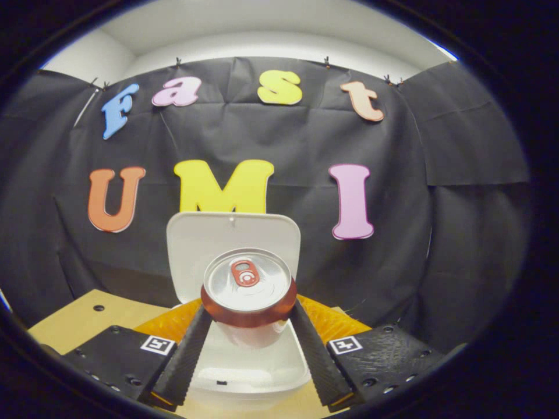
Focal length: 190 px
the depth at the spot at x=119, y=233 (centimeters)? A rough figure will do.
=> 50 cm
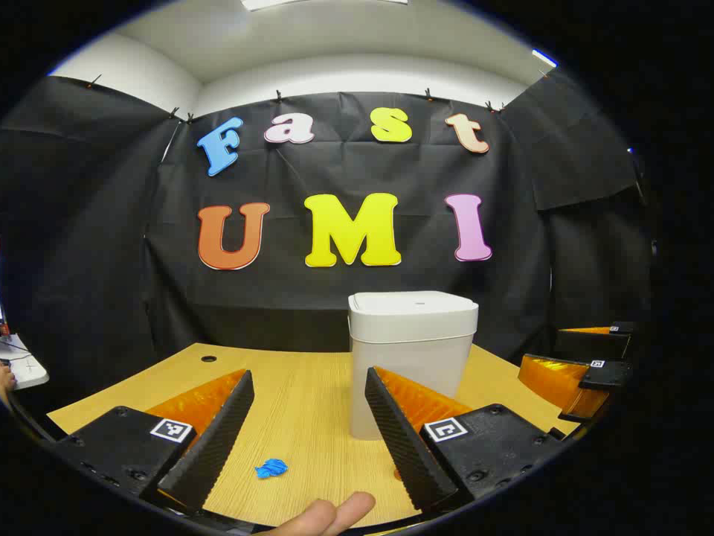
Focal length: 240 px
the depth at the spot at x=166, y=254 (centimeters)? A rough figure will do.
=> 71 cm
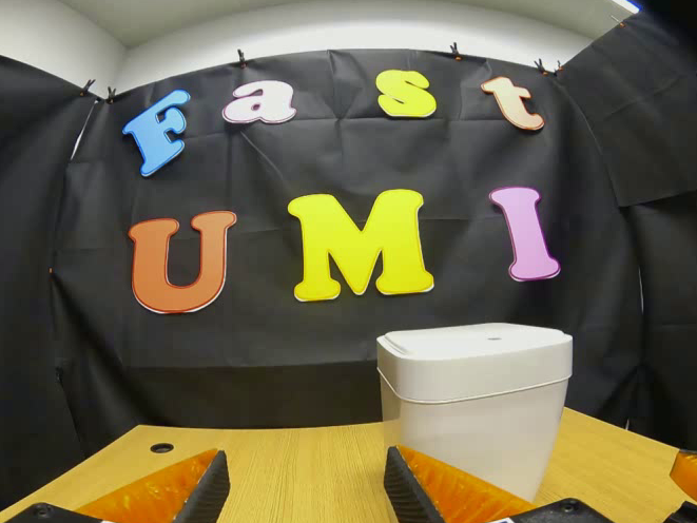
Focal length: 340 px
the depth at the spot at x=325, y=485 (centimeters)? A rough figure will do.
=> 41 cm
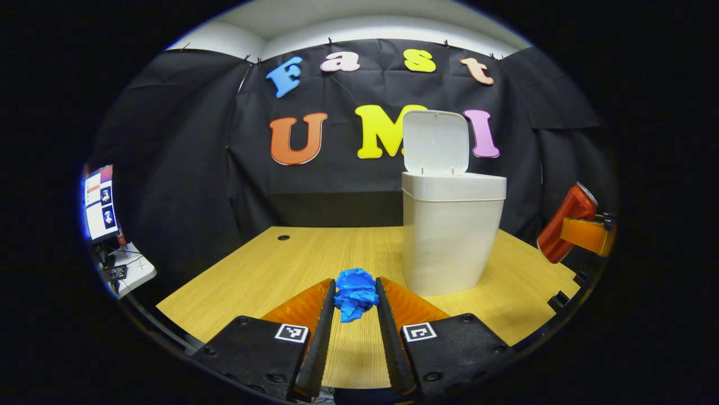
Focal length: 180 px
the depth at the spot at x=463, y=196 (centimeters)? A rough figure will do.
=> 24 cm
